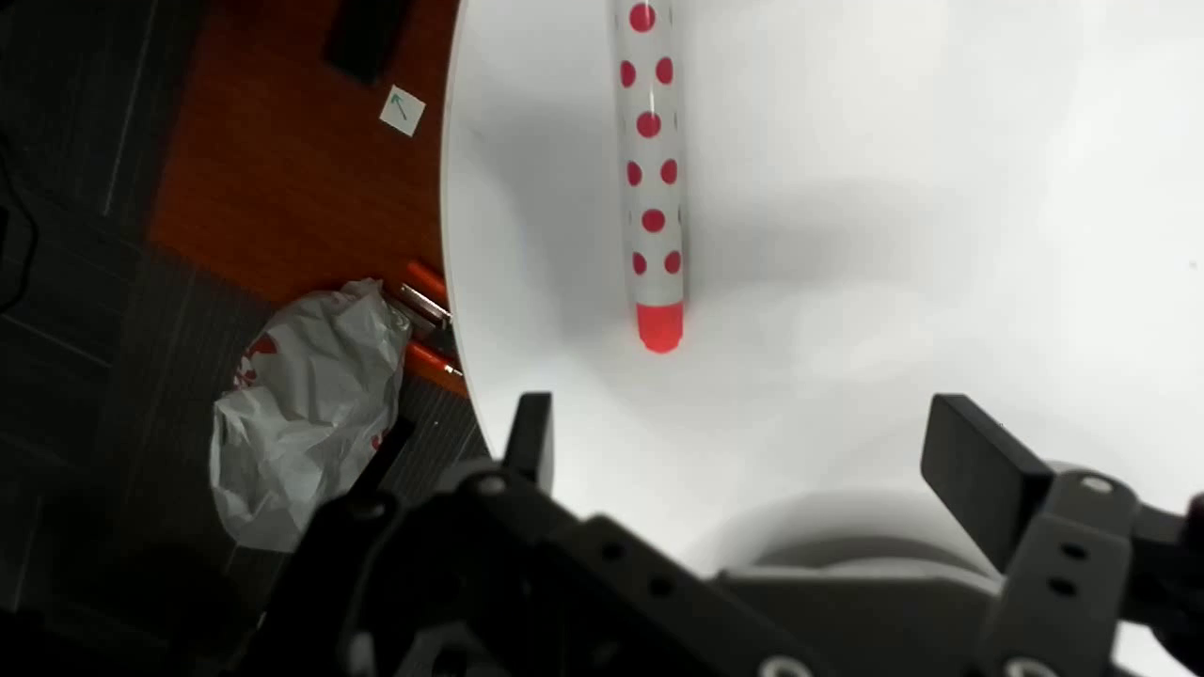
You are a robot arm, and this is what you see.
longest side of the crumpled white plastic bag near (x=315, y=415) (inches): 15
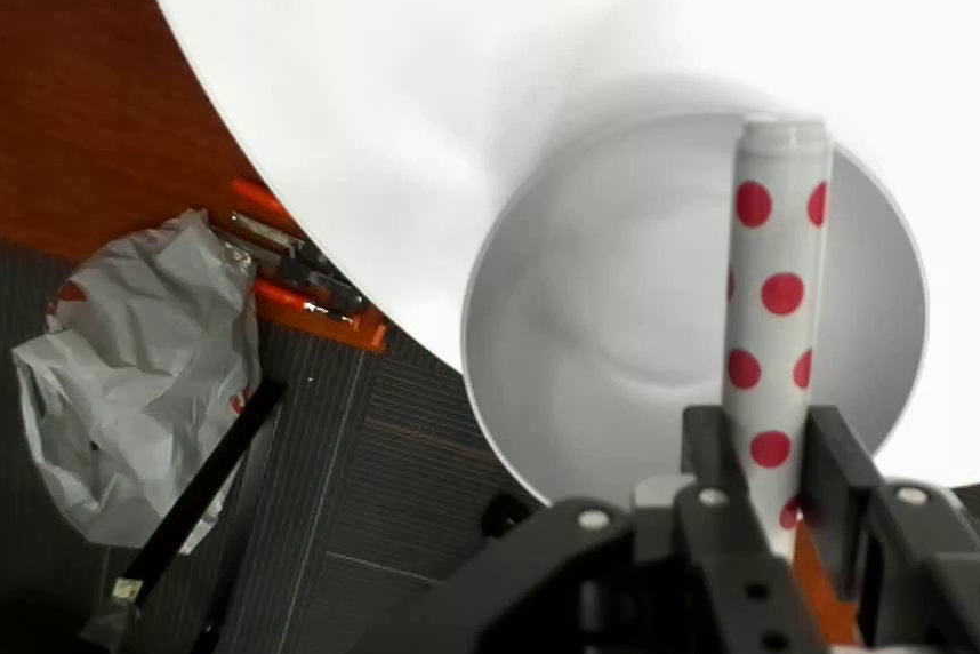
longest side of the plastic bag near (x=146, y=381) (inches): 14
